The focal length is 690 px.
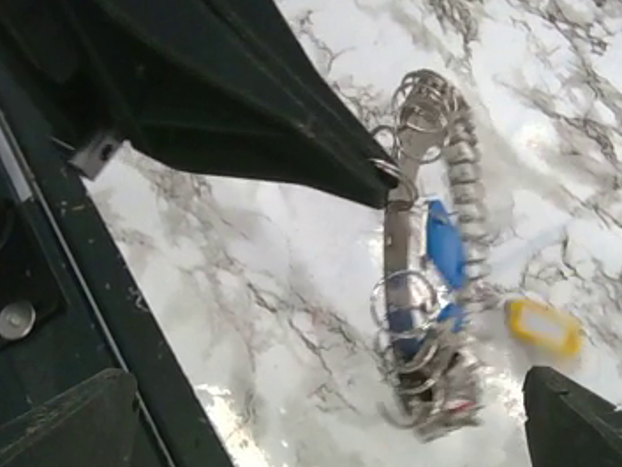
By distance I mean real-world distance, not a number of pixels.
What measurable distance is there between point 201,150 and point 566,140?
301 millimetres

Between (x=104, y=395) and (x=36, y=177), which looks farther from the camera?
(x=36, y=177)

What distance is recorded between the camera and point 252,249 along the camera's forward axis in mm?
477

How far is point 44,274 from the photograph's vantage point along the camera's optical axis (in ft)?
1.683

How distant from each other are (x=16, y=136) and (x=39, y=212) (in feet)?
0.288

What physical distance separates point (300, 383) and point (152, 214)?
17.8 centimetres

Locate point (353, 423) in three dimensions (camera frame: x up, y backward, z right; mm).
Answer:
(-113, -402, 25)

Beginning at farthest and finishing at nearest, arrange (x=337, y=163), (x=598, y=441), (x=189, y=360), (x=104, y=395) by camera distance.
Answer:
1. (x=189, y=360)
2. (x=337, y=163)
3. (x=104, y=395)
4. (x=598, y=441)

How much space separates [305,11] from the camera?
1.844 ft

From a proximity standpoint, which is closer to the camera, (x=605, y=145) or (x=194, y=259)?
(x=605, y=145)

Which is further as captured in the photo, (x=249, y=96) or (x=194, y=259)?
(x=194, y=259)

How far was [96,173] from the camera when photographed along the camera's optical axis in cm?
23.0

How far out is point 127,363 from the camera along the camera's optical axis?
0.466 meters

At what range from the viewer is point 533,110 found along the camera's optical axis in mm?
463

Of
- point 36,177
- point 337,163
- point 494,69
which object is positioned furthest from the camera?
point 36,177

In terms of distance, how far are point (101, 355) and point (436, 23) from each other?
1.104 ft

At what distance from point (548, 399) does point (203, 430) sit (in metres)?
0.338

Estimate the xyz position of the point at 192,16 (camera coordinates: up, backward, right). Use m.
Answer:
(0.055, -0.183, -0.030)

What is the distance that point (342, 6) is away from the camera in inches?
21.77

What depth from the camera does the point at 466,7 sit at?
51.8 cm

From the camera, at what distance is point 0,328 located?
50.0cm

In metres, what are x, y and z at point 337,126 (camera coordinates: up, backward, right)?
(0.031, -0.206, 0.008)

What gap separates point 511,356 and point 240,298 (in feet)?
0.590
